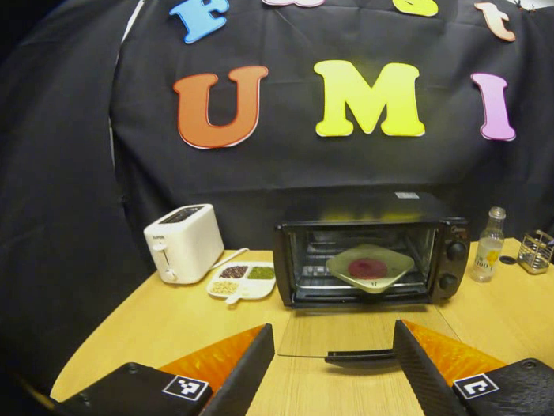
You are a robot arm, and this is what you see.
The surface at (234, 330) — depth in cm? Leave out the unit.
38.4
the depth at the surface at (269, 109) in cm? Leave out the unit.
67.8
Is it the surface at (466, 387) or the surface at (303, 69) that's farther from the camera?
surface at (303, 69)
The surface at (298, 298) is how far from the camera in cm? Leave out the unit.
41.5
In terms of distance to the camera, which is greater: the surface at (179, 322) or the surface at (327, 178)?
surface at (327, 178)
